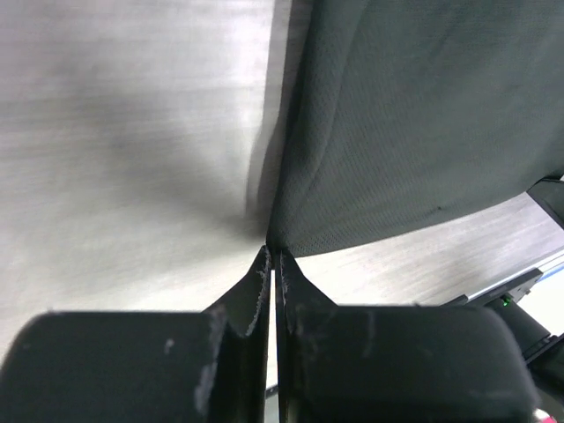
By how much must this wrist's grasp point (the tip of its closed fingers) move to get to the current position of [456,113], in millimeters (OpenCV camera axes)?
(83, -64, 9)

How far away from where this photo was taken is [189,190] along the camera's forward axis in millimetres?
120

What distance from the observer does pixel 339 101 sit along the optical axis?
12.4cm

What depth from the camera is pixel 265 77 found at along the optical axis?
10.9 cm

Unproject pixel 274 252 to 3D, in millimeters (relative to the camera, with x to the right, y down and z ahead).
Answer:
(-4, 17, 152)

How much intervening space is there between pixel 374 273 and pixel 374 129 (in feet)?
0.394

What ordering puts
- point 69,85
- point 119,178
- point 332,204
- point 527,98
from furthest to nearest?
1. point 527,98
2. point 332,204
3. point 119,178
4. point 69,85

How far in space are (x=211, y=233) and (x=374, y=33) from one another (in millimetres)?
92

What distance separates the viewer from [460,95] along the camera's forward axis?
152mm

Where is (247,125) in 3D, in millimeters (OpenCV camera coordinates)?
(-12, -29, 116)

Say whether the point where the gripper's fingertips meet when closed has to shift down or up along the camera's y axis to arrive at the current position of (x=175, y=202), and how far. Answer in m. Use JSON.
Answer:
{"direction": "up", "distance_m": 0.022}

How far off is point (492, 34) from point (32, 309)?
0.202 metres

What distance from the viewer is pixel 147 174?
109 mm

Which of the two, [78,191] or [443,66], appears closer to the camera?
[78,191]

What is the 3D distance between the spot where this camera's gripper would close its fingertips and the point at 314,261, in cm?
4.2

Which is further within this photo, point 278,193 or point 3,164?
point 278,193

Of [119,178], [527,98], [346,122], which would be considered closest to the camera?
[119,178]

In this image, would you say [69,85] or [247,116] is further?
[247,116]

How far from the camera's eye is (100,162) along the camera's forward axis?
0.327 ft

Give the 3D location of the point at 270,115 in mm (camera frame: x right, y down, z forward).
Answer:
(-4, -33, 118)

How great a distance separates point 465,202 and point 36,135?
0.725 feet

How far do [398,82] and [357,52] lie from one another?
25 millimetres

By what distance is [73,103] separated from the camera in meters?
0.088

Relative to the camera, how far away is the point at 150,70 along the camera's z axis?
9.2cm

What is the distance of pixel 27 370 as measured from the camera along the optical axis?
0.030m

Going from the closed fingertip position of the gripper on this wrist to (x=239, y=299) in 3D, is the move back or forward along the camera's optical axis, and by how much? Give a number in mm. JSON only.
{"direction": "back", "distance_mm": 58}

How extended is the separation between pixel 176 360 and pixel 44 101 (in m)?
0.083
